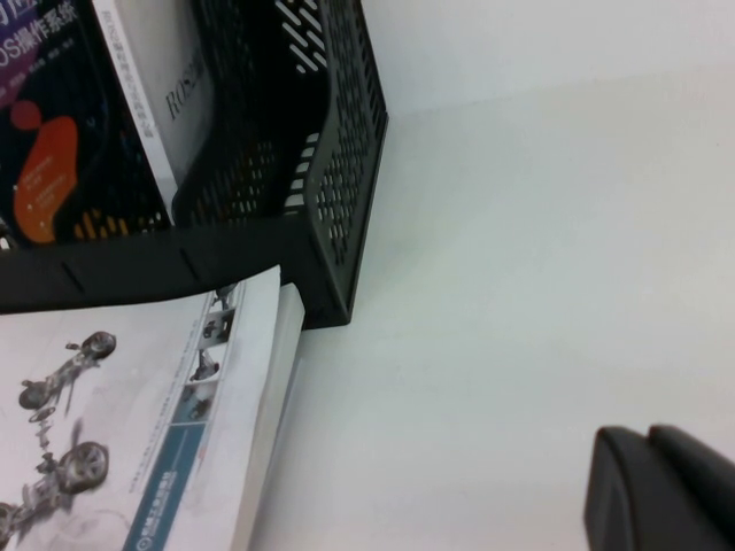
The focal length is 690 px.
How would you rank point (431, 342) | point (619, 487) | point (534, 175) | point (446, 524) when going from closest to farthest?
point (619, 487), point (446, 524), point (431, 342), point (534, 175)

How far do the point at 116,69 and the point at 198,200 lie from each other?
89 mm

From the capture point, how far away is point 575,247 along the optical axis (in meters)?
0.447

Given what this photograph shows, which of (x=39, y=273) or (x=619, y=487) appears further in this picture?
(x=39, y=273)

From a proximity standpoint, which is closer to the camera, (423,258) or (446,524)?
(446,524)

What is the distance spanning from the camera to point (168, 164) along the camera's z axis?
1.426 ft

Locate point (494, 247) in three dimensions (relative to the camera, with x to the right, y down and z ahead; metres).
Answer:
(0.092, -0.024, 0.464)

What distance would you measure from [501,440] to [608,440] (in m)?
0.252

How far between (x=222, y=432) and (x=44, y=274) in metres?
0.182

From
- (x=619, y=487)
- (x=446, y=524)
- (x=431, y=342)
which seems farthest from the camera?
(x=431, y=342)

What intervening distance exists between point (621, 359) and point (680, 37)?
32.0 cm

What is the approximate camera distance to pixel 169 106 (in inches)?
17.60

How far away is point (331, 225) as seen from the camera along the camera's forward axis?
0.426 meters

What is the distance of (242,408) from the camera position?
14.09 inches

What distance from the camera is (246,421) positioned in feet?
1.151

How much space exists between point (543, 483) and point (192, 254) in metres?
0.235

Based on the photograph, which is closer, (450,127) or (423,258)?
(423,258)

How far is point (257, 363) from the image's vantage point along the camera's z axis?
377 mm

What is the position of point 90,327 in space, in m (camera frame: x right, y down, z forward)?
(-0.171, 0.028, 0.445)

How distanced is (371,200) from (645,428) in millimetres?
269

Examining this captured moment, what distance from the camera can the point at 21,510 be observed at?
0.348 metres

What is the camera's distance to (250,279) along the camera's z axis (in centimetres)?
42.0

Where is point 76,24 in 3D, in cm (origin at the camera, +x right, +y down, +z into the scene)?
(-20.4, -18.8, 50.6)
